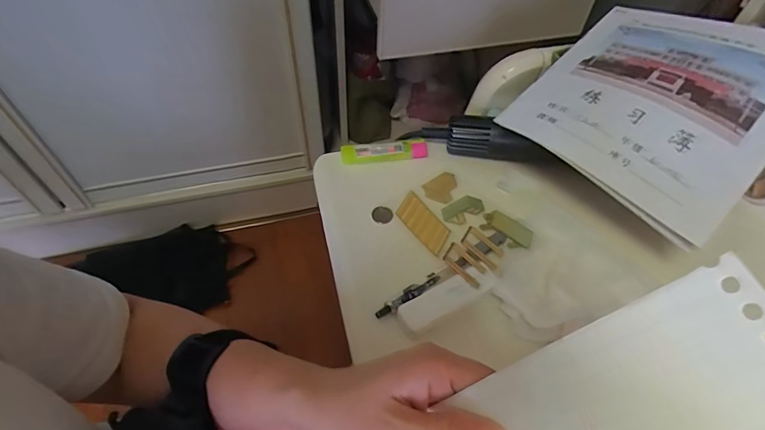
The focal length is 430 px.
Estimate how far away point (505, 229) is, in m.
0.348
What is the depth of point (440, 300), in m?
0.304
